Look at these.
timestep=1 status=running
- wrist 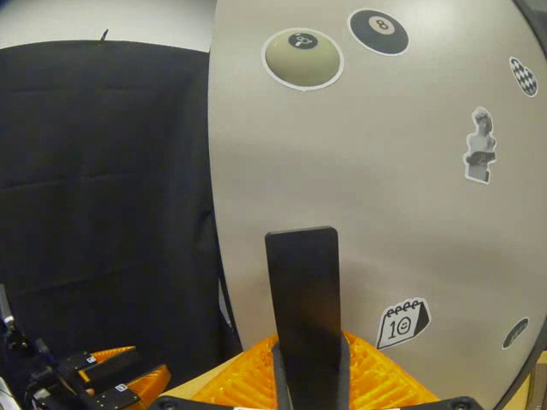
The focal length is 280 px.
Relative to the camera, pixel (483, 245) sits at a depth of sixteen centimetres.
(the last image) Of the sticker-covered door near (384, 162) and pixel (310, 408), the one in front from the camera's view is pixel (310, 408).
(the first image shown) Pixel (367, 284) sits sixteen centimetres from the camera.
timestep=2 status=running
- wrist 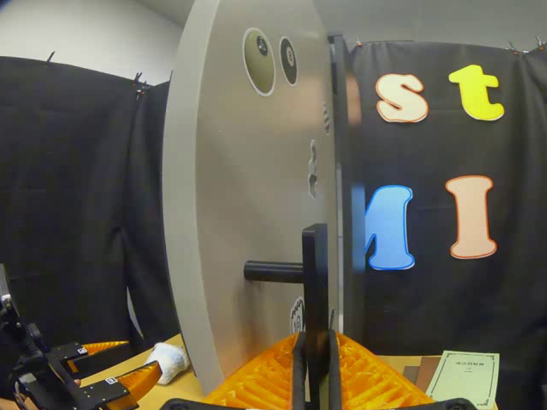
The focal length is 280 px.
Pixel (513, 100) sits fifty-nine centimetres from the camera.
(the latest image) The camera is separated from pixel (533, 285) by fifty centimetres.
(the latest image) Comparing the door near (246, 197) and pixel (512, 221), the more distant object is pixel (512, 221).
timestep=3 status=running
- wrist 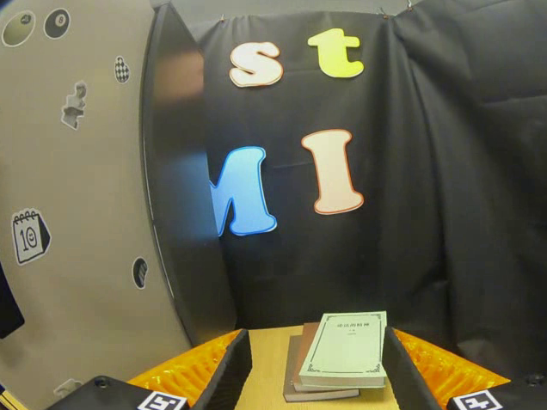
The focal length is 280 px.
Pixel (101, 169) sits twenty-four centimetres from the camera.
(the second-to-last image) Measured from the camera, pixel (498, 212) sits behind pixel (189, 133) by fifty-two centimetres.
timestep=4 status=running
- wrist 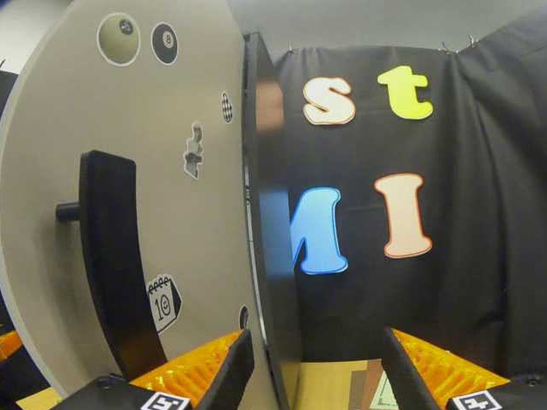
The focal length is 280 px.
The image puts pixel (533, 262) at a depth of forty-seven centimetres.
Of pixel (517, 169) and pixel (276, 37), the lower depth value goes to pixel (517, 169).
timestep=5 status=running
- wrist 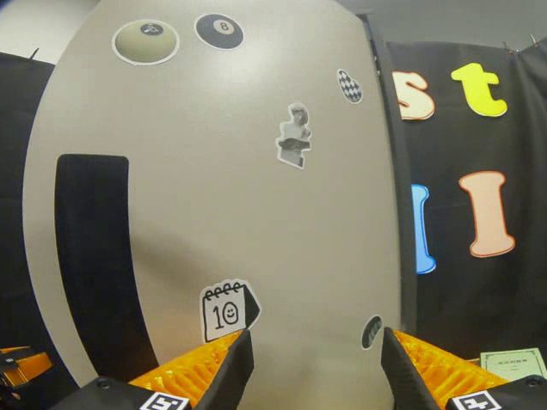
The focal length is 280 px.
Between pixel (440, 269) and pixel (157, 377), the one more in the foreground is pixel (157, 377).
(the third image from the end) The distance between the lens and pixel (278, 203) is eighty centimetres.
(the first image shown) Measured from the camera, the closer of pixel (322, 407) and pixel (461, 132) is pixel (322, 407).
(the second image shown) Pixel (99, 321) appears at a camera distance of eighty-nine centimetres.
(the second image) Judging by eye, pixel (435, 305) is sixty-eight centimetres from the camera.
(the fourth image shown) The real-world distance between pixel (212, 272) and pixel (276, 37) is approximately one hundred seven centimetres.
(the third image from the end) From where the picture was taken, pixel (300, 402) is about forty-one centimetres away.
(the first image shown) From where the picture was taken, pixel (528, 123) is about sixteen centimetres away.
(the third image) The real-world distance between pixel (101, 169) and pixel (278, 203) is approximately fifty-nine centimetres.
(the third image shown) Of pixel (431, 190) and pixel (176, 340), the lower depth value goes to pixel (176, 340).
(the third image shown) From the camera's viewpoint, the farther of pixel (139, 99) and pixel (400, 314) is pixel (400, 314).
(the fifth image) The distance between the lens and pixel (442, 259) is sixty-four centimetres.
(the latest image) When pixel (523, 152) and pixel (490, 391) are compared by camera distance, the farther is pixel (523, 152).
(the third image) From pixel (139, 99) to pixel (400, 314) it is ninety-five centimetres.
